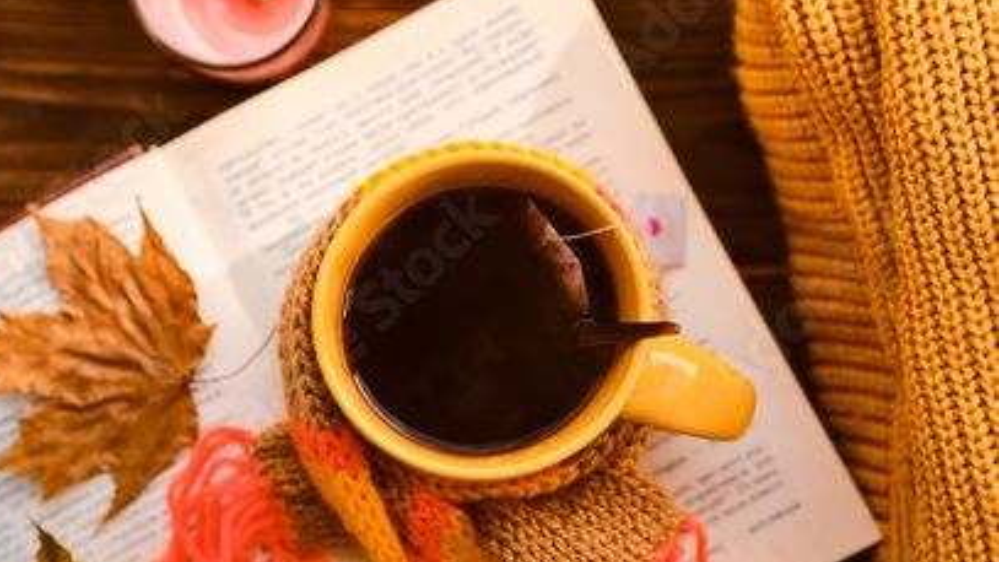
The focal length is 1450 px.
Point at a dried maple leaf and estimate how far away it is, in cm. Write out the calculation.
Location: (99, 361)
Edge pixels: (106, 519), (114, 236)
Size in pixels = √((114 − 106)² + (519 − 236)²) = 283 px
Actual size ≈ 8.4 cm
Depth = focal length × actual size ÷ size in pixels = 1450 × 8.4 ÷ 283 = 43.0 cm
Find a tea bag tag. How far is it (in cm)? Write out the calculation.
Location: (661, 227)
Edge pixels: (649, 192), (676, 266)
Size in pixels = √((676 − 649)² + (266 − 192)²) = 79 px
Actual size ≈ 2.3 cm
Depth = focal length × actual size ÷ size in pixels = 1450 × 2.3 ÷ 79 = 42.2 cm
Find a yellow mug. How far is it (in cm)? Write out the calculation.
Location: (632, 374)
Edge pixels: (332, 241), (749, 418)
Size in pixels = √((749 − 332)² + (418 − 241)²) = 453 px
Actual size ≈ 11.2 cm
Depth = focal length × actual size ÷ size in pixels = 1450 × 11.2 ÷ 453 = 35.8 cm
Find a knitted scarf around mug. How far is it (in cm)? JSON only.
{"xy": [425, 516], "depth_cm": 38.8}
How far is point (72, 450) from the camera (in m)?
0.435
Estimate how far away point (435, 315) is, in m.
0.376
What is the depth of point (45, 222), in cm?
43.4
